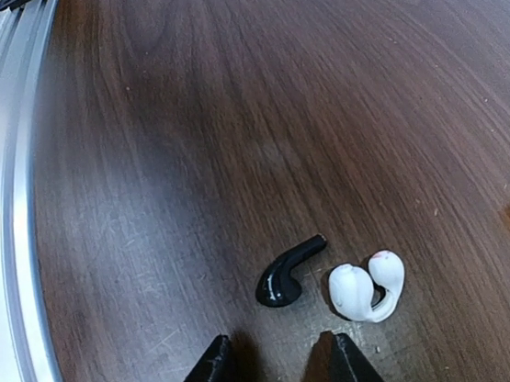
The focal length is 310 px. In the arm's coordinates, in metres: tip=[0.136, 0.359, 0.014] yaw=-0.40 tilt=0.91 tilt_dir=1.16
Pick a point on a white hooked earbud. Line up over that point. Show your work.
White hooked earbud: at (368, 286)
Where the gripper would land: (281, 349)
Offset right in the image ≈ 0.030 m
Offset up in the image ≈ 0.020 m
Image right, in the arm's axes = (cos(yaw), sin(yaw)) = (cos(-0.40), sin(-0.40)) = (0.921, -0.389)
Image up, in the arm's axes = (-sin(yaw), cos(yaw)) = (0.389, 0.921)
Move = offset right · image right + offset up · image up = 0.030 · (0.921, -0.389) + 0.020 · (0.389, 0.921) = (0.035, 0.007) m
Target = tip + move = (0.136, 0.359) + (0.035, 0.007) = (0.171, 0.366) m
Length of the move = √(0.035² + 0.007²) = 0.036 m
Lined up already (within 0.02 m)? 0.036 ≥ 0.02, so no
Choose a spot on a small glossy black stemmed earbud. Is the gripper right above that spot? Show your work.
Small glossy black stemmed earbud: at (276, 281)
Where the gripper would land: (281, 349)
Offset right in the image ≈ -0.002 m
Offset up in the image ≈ 0.024 m
Image right, in the arm's axes = (cos(yaw), sin(yaw)) = (cos(-0.40), sin(-0.40)) = (0.921, -0.389)
Image up, in the arm's axes = (-sin(yaw), cos(yaw)) = (0.389, 0.921)
Move = offset right · image right + offset up · image up = -0.002 · (0.921, -0.389) + 0.024 · (0.389, 0.921) = (0.007, 0.023) m
Target = tip + move = (0.136, 0.359) + (0.007, 0.023) = (0.143, 0.382) m
Length of the move = √(0.007² + 0.023²) = 0.024 m
Lined up (within 0.02 m)? 0.024 ≥ 0.02, so no
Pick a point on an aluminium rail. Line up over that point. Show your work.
Aluminium rail: at (15, 204)
Where the gripper would land: (281, 349)
Offset right in the image ≈ -0.131 m
Offset up in the image ≈ 0.052 m
Image right, in the arm's axes = (cos(yaw), sin(yaw)) = (cos(-0.40), sin(-0.40)) = (0.921, -0.389)
Image up, in the arm's axes = (-sin(yaw), cos(yaw)) = (0.389, 0.921)
Move = offset right · image right + offset up · image up = -0.131 · (0.921, -0.389) + 0.052 · (0.389, 0.921) = (-0.100, 0.099) m
Target = tip + move = (0.136, 0.359) + (-0.100, 0.099) = (0.036, 0.458) m
Length of the move = √((-0.100)² + 0.099²) = 0.141 m
Lined up already (within 0.02 m)? 0.141 ≥ 0.02, so no
